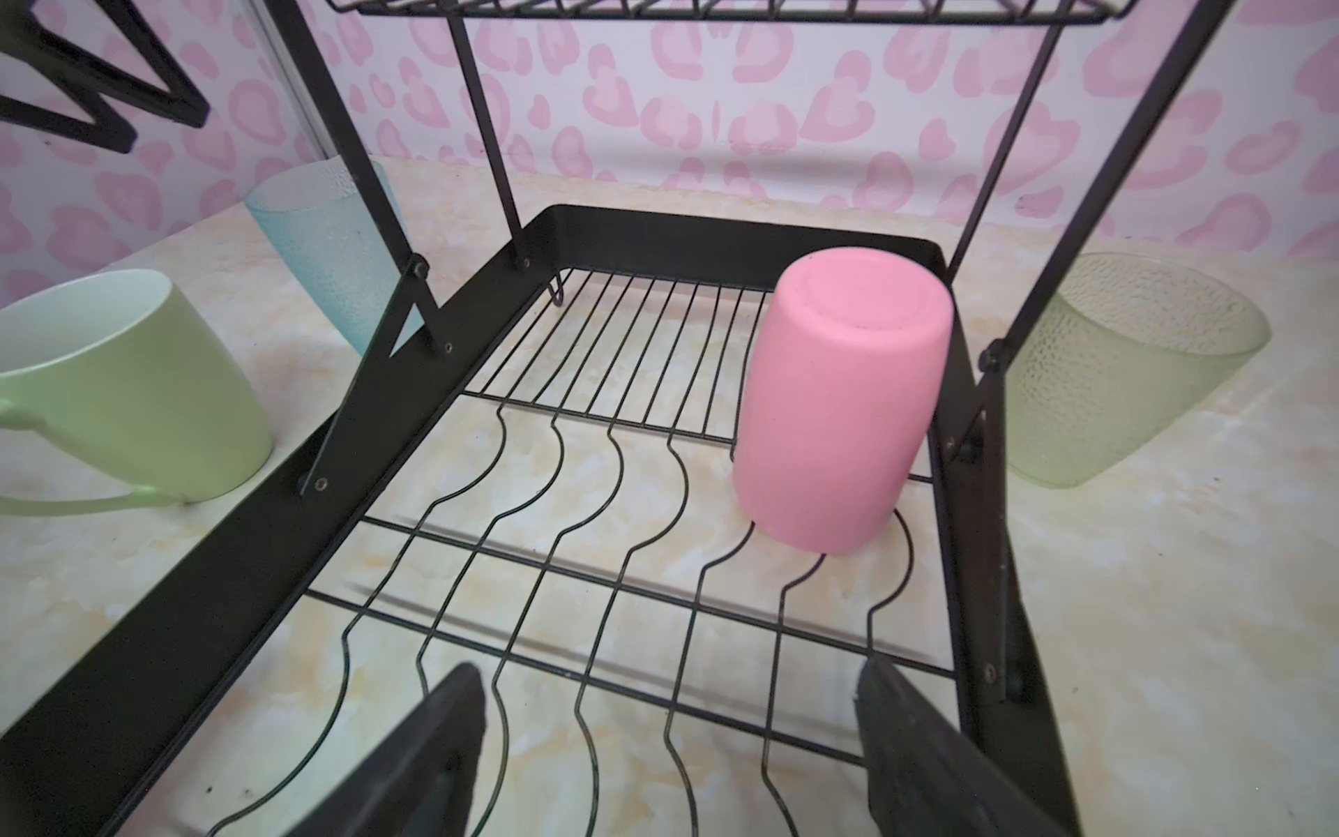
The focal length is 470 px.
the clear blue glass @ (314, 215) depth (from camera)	10.6 in
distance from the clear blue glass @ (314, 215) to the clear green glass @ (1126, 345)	16.0 in
